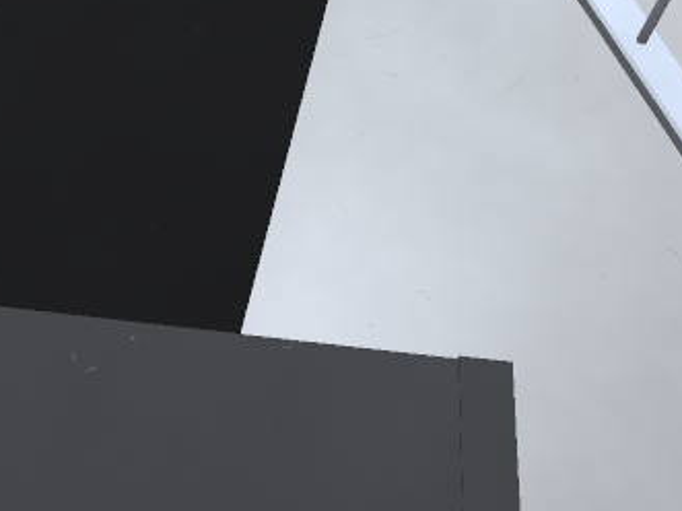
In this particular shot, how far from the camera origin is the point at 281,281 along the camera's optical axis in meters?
0.74

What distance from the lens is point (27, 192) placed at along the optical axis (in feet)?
1.60

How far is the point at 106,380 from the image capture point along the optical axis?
0.32m

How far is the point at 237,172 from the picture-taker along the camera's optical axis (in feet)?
1.74

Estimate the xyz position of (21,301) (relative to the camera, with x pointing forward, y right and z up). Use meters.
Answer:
(0.552, -0.124, -0.018)

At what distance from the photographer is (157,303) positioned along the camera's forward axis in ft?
1.97

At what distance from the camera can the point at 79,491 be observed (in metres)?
0.31

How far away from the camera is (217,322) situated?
639mm

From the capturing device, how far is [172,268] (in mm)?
577

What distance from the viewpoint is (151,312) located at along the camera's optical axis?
1.981ft
